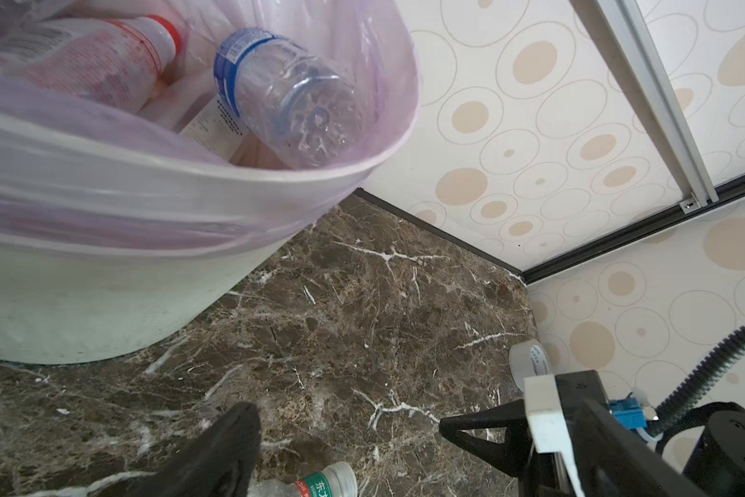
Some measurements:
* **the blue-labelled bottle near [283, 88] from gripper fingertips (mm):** 193
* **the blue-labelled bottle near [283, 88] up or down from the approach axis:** up
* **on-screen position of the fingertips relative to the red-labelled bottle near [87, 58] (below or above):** below
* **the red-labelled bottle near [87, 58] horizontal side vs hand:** left
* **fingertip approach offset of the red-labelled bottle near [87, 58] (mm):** 138
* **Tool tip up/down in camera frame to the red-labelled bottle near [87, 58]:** up
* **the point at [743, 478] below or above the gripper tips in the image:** below
